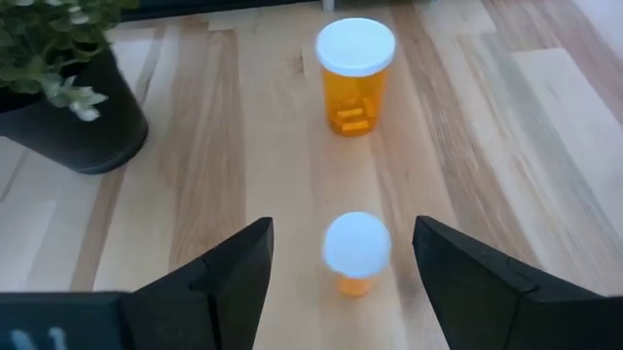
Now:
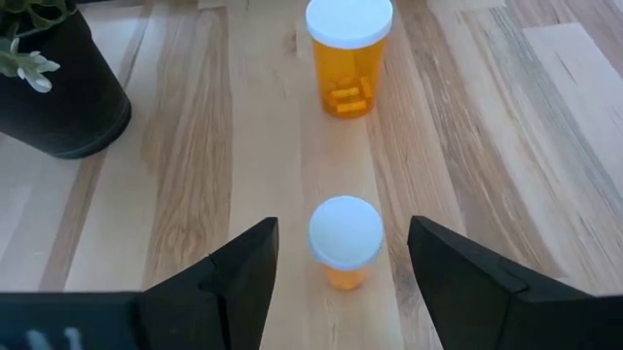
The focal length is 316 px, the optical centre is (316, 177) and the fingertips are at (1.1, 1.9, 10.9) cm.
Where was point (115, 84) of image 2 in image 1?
[135, 105]
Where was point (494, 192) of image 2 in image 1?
[489, 206]
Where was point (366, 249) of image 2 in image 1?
[374, 260]
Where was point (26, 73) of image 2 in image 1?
[79, 105]
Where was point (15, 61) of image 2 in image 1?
[68, 95]
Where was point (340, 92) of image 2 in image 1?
[345, 113]
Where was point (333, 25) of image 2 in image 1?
[341, 55]
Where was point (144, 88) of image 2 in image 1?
[159, 107]
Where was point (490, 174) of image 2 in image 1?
[484, 189]
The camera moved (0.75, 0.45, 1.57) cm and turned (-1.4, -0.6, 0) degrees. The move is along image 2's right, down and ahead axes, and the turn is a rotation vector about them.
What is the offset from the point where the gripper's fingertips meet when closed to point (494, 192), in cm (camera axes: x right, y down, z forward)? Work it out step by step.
Match in image 1: (489, 206)
Lens distortion: small
Without the rotation = (489, 206) rotated by (1.4, 0.6, 0) degrees = (493, 198)
Shift in y = 198 - 192 = 6 px, too small to triangulate
Depth by eye ≈ 17.9 cm
Right of the camera = (x - centre x) * depth / focal length = (494 - 316) * 17.9 / 316 = 10.1 cm
Down from the camera = (y - centre y) * depth / focal length = (192 - 177) * 17.9 / 316 = 0.8 cm
From the fingertips = (right, down, depth) - fingertips = (10.1, 0.8, 17.9) - (1.1, 1.9, 10.9) = (9.0, -1.1, 7.0) cm
Is that point where the fingertips would close? no
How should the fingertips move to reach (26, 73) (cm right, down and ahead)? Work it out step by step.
Match in image 1: (79, 105)
Lens distortion: small
Without the rotation = (79, 105) rotated by (1.4, 0.6, 0) degrees = (83, 97)
Shift in x = 83 - 26 = 57 px
Pixels from centre = 83 - 316 = -233 px
Depth = (focal length * move right - pixels from centre * move ahead) / shift = (316 * 0.75 - (-233) * 1.57) / 57 = (237 - (-365.81)) / 57 = 602.81 / 57 = 10.6 cm
Right of the camera ≈ -9.9 cm
Down from the camera ≈ -3.5 cm
From the fingertips = (right, down, depth) - fingertips = (-9.9, -3.5, 10.6) - (1.1, 1.9, 10.9) = (-11.0, -5.4, -0.3) cm
Is that point where the fingertips would close? no
